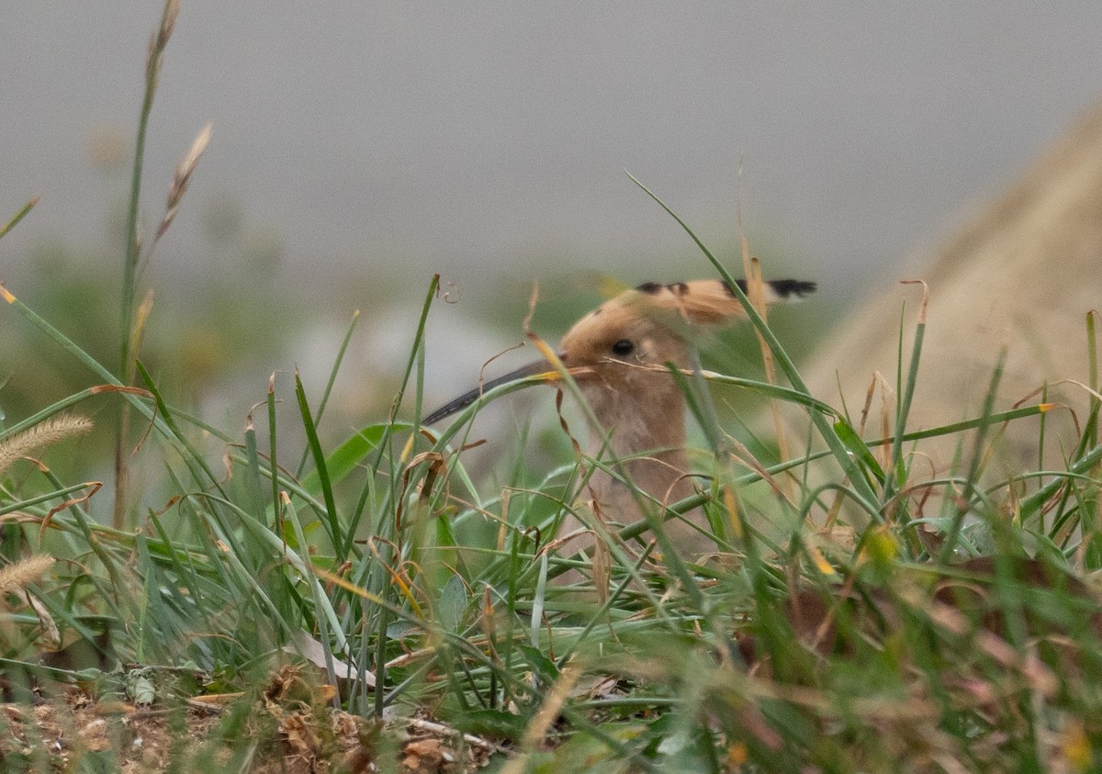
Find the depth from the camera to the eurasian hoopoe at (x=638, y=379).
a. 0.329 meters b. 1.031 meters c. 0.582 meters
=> c
